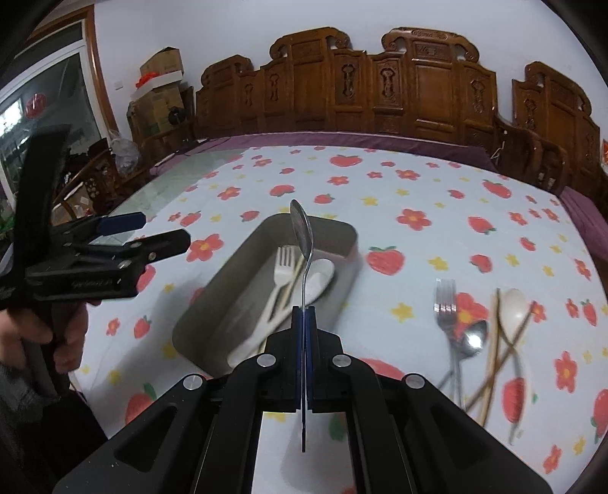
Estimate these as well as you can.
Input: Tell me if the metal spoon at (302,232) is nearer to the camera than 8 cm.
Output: no
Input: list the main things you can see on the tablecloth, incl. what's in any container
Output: grey tray, forks, spoons, thin sticks
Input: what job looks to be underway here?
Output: sorting cutlery into a tray
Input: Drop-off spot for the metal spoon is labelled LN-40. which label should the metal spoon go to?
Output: The metal spoon should go to LN-40.
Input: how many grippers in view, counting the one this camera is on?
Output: two
